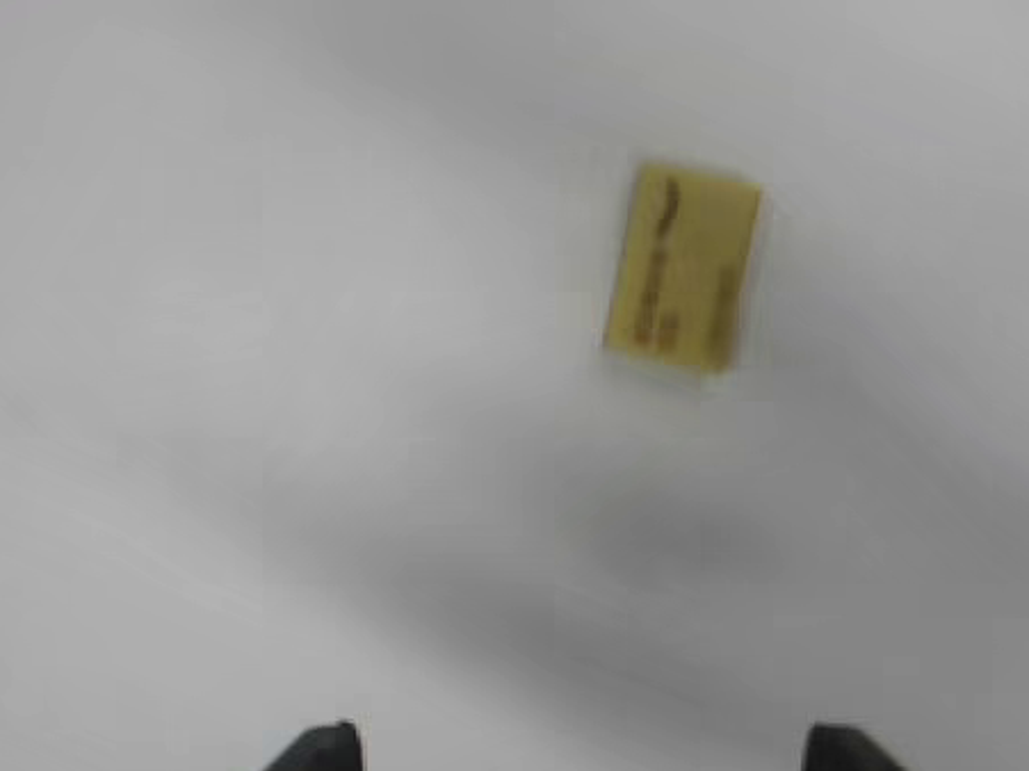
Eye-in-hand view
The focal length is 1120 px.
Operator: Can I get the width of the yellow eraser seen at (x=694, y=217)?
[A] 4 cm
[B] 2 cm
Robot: [B]
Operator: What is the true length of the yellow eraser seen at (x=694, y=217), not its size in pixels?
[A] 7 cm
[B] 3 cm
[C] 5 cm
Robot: [B]
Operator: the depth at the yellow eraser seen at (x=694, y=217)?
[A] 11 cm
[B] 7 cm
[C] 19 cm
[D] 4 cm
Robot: [C]
